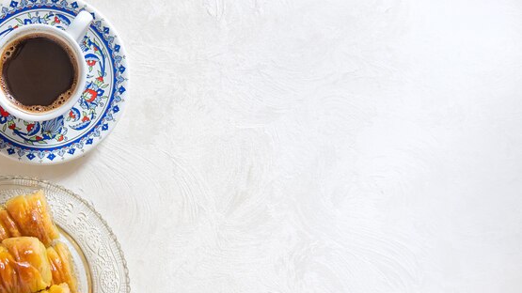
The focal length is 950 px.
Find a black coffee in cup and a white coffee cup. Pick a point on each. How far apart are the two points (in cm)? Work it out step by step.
Black coffee in cup: pixel (38, 72), depth ≈ 63.8 cm
White coffee cup: pixel (62, 38), depth ≈ 62.1 cm
Gap in the image plane ≈ 2.9 cm
Depth gap = 63.8 - 62.1 = 1.7 cm
Total distance = √(gap in the image plane² + depth gap²) = √(2.9² + 1.7²) = 3.4 cm
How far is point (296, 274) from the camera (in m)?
0.684
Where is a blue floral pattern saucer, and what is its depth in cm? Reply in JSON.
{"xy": [60, 128], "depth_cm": 64.4}
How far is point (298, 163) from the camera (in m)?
0.686
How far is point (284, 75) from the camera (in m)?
0.684
